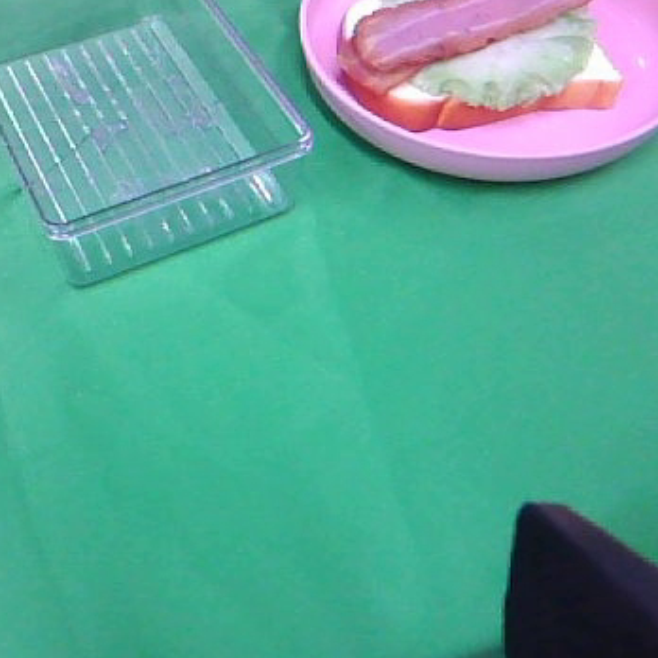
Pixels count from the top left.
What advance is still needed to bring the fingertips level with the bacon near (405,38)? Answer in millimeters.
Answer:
413 millimeters
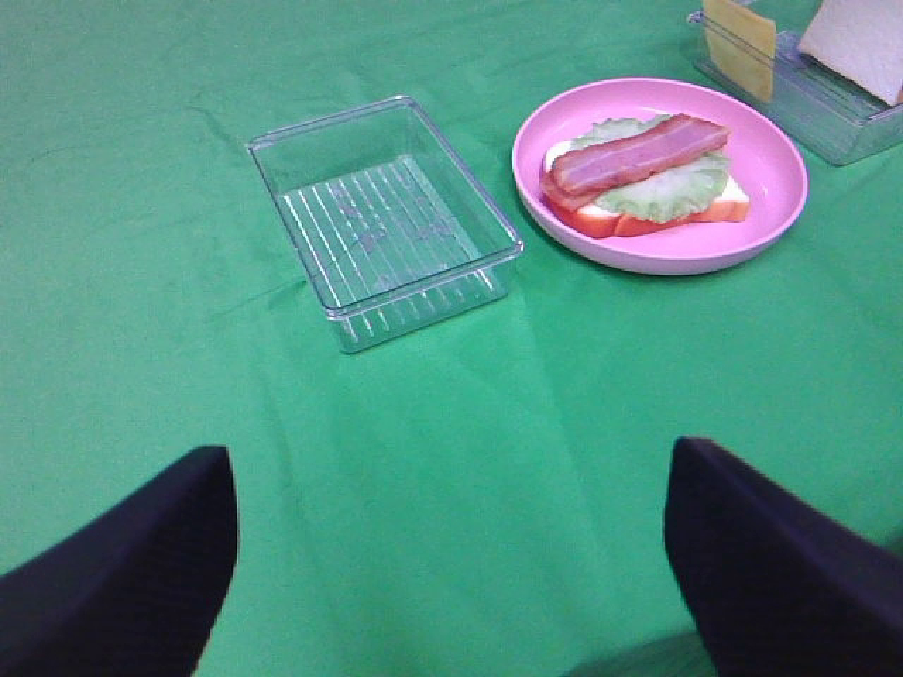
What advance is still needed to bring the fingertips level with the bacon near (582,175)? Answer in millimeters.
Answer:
400 millimeters
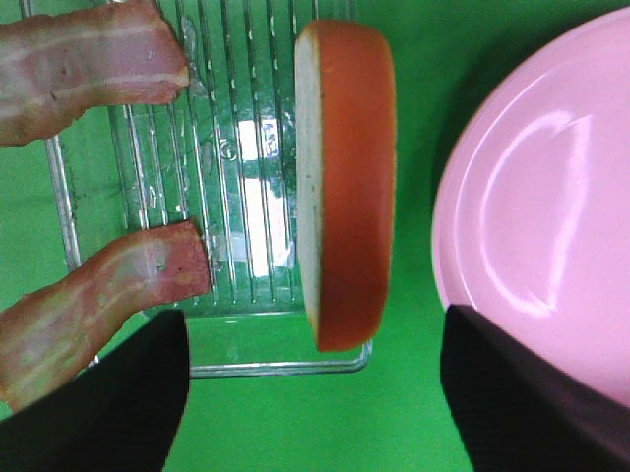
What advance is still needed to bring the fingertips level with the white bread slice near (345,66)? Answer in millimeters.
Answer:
21 millimeters
